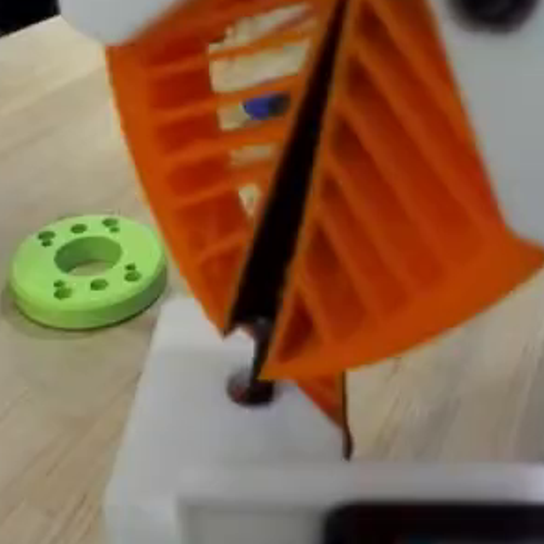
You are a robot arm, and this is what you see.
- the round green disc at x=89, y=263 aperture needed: 9cm
